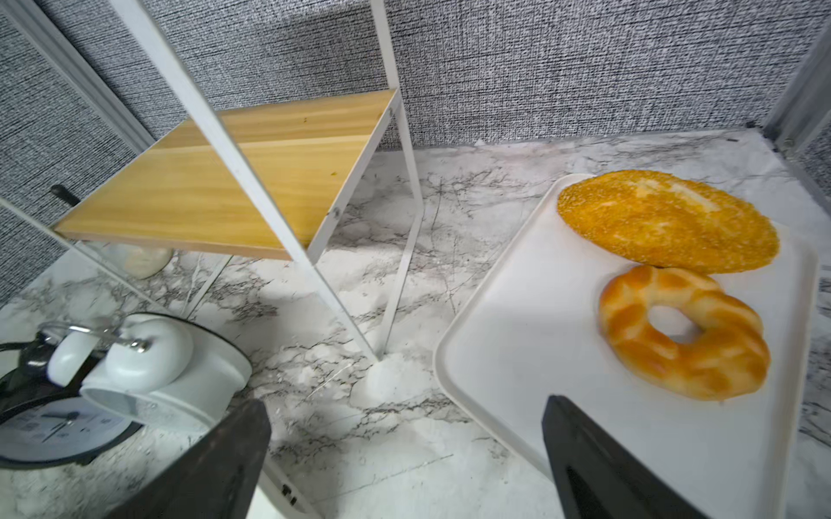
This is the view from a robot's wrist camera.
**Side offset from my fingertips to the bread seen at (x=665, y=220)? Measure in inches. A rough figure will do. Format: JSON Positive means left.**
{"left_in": -9}

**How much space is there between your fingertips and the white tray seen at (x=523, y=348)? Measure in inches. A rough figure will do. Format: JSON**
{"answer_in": 8}

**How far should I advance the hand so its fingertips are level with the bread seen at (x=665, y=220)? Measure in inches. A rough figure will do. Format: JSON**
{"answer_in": 7}

